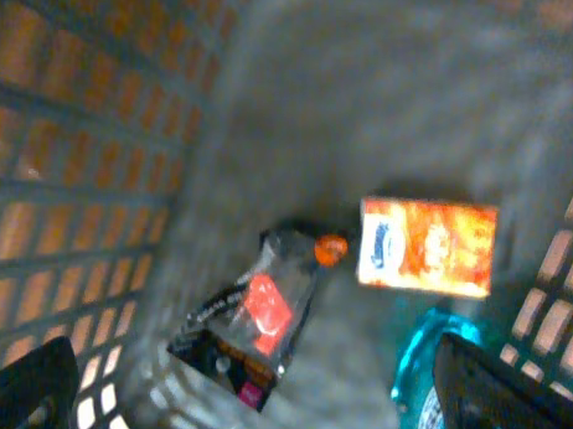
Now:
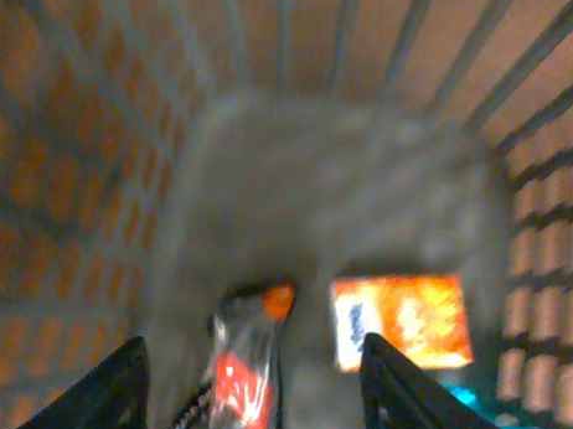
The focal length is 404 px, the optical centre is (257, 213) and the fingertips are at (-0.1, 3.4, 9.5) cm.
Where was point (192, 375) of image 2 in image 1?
[223, 267]
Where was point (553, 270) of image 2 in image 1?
out of view
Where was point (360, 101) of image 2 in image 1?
out of view
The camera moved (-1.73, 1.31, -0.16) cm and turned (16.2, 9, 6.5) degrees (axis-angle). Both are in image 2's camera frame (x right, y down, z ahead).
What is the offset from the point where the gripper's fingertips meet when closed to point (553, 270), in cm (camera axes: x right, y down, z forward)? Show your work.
Same point in image 1: out of view, so can't triangulate
Depth ≈ 21.4 cm
Right of the camera ≈ 15.9 cm
Down from the camera ≈ 3.1 cm
From the fingertips = (right, down, depth) - fingertips = (15.9, 3.1, 21.4) - (-0.1, 3.4, 9.5) = (16.0, -0.3, 11.9) cm
Between the fingers? no
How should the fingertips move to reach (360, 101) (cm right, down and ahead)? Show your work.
Same point in image 1: out of view, so can't triangulate
Depth ≈ 28.3 cm
Right of the camera = (x - centre x) * depth / focal length = (360 - 257) * 28.3 / 404 = 7.2 cm
Down from the camera = (y - centre y) * depth / focal length = (101 - 213) * 28.3 / 404 = -7.8 cm
From the fingertips = (right, down, depth) - fingertips = (7.2, -7.8, 28.3) - (-0.1, 3.4, 9.5) = (7.3, -11.2, 18.8) cm
Between the fingers? no
